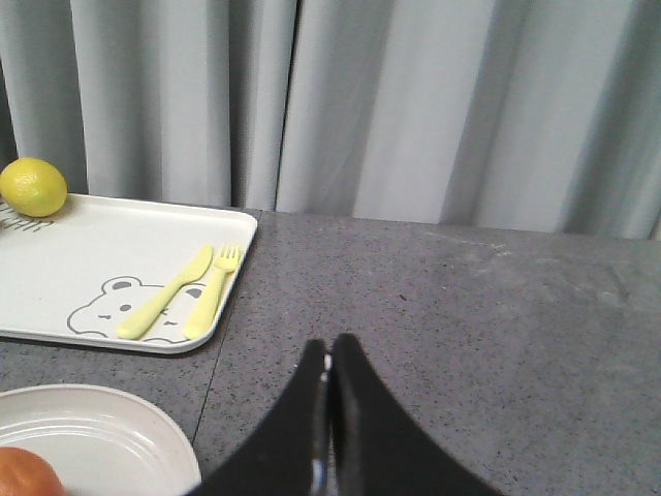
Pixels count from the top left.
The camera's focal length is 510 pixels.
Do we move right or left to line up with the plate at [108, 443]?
left
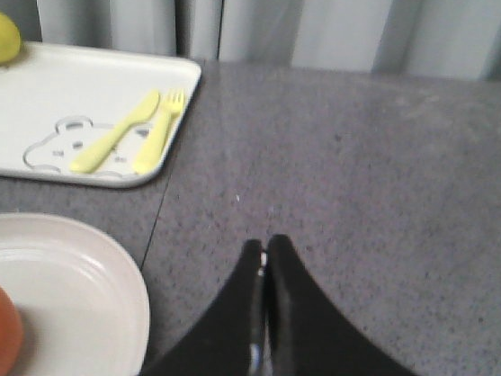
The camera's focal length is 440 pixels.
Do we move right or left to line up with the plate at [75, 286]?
left
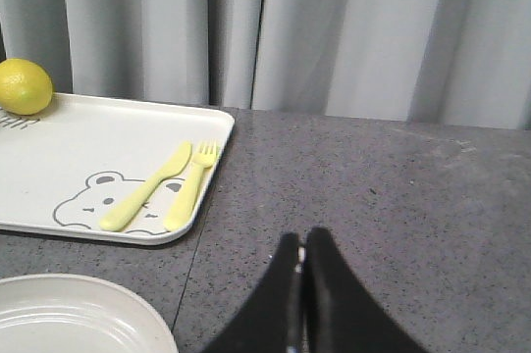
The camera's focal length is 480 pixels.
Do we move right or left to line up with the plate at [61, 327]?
left
